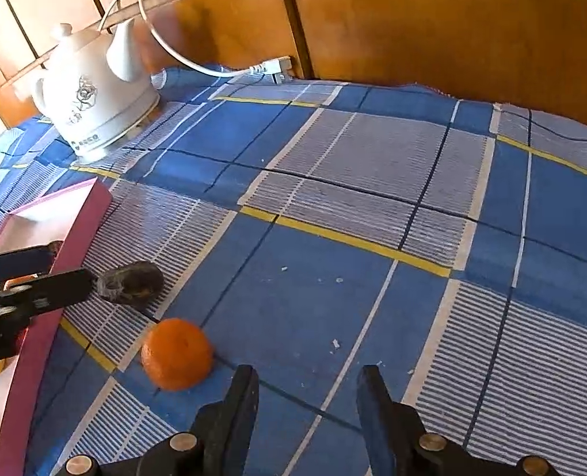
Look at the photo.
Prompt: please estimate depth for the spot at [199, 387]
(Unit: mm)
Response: approx. 192 mm

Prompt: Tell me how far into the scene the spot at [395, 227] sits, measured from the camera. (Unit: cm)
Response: approx. 23.7 cm

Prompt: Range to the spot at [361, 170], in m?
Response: approx. 0.281 m

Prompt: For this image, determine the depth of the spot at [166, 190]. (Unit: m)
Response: approx. 0.322 m

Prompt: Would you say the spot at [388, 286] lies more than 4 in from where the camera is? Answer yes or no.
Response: yes

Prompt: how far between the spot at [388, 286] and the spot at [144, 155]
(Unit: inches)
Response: approx. 12.3 in

